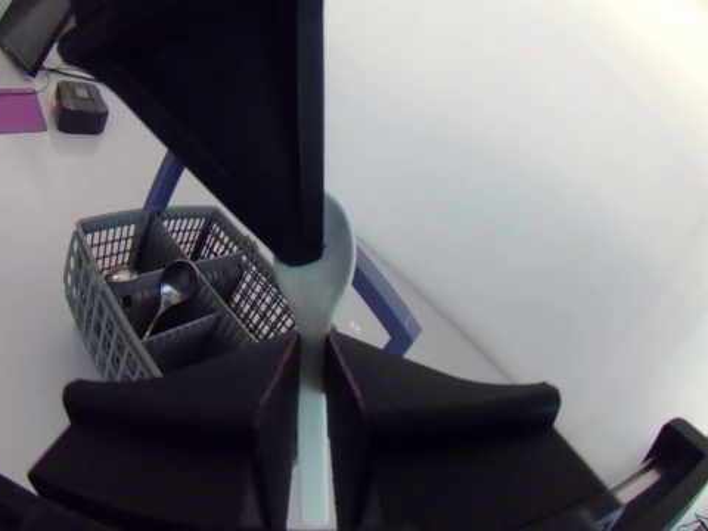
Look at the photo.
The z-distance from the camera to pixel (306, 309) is 0.095 meters.
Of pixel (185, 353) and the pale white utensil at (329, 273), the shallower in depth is the pale white utensil at (329, 273).
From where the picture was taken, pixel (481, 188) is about 0.644 meters away.
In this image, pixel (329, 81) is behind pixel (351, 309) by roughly 0.184 meters.
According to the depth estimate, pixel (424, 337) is 0.605 meters from the camera.
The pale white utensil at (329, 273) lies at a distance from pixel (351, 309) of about 0.449 meters.
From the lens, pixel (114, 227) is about 0.216 meters away.
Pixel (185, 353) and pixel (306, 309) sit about 0.169 meters from each other.
